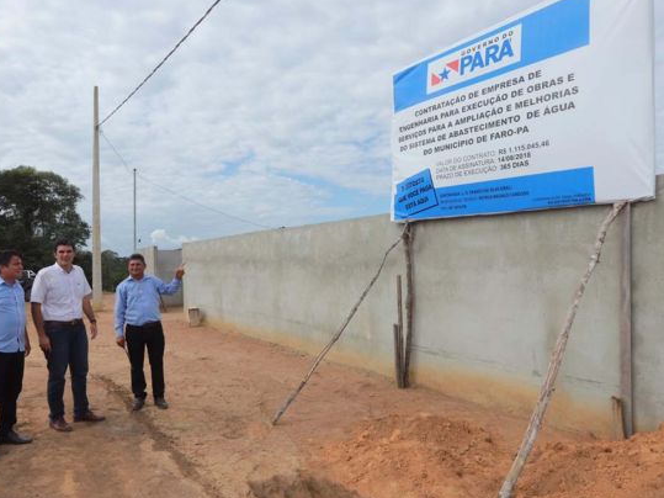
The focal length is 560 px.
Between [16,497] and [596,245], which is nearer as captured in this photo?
[16,497]

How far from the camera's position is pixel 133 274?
5.72 meters

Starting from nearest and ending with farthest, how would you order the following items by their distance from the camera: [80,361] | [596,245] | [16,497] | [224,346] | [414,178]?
[16,497], [596,245], [80,361], [414,178], [224,346]

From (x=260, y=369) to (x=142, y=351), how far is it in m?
2.70

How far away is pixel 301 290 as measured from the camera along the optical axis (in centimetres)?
940

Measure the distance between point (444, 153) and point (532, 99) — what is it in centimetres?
113

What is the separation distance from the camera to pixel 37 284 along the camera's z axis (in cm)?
496

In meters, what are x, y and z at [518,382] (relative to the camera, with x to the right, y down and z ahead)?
(1.74, 1.26, 5.38)

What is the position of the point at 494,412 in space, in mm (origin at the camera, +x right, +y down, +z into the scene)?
(1568, 1584, 5521)

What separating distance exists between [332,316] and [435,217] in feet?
9.33

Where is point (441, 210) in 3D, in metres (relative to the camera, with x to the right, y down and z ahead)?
(1.17, -0.41, 6.13)

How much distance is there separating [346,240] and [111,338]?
21.3 ft

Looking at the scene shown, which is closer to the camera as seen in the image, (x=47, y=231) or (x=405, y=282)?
(x=405, y=282)

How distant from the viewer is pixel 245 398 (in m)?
6.44

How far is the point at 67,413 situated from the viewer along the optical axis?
18.5 feet

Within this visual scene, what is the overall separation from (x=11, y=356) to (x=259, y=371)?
13.3ft

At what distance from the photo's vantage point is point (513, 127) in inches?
210

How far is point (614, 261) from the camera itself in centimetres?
461

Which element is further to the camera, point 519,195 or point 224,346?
point 224,346

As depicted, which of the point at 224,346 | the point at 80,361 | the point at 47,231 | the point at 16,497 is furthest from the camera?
the point at 47,231

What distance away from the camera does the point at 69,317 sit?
16.6ft

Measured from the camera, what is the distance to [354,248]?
26.1ft

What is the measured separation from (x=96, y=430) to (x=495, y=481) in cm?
349
